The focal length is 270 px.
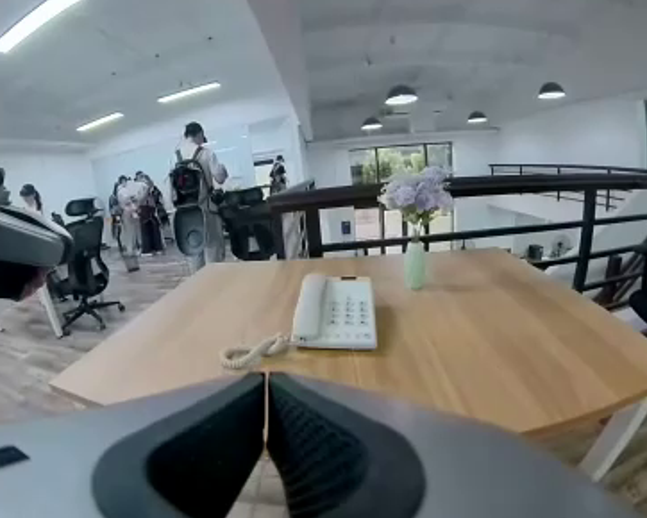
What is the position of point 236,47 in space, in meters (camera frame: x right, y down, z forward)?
(-1.304, -3.557, 3.588)

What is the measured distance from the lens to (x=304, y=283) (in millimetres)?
628

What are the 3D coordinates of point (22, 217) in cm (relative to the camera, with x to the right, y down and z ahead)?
(-26.8, -3.4, 14.9)

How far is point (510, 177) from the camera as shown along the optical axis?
1005 millimetres

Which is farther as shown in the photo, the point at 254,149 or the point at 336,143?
the point at 336,143

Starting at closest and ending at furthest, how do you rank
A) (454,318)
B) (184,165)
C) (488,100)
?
(454,318)
(184,165)
(488,100)

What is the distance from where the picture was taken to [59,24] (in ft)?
5.404

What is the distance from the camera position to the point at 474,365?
44.5cm

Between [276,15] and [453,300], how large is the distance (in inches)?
77.90

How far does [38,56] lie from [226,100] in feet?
11.852

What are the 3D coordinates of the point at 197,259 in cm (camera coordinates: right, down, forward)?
(-128.9, 2.2, 258.1)

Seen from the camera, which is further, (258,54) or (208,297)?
(258,54)

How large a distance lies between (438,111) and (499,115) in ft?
5.223

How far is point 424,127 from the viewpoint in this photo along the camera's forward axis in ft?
20.833

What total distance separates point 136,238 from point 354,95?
564.4 cm

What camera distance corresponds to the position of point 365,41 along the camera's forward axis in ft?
12.913

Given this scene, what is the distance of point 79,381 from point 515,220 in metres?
6.588

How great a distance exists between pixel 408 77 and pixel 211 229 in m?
5.312

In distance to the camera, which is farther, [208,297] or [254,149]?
[254,149]

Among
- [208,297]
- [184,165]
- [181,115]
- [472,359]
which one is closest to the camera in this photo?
[472,359]

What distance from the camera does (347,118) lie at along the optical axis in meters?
6.035

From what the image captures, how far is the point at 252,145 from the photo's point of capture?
528.4 cm

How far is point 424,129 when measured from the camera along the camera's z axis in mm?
6377
